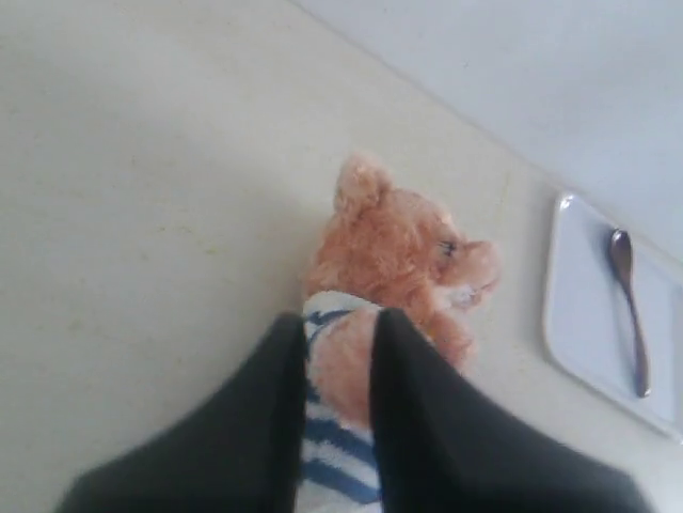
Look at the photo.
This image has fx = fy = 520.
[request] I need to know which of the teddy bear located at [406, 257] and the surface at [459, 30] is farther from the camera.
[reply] the surface at [459, 30]
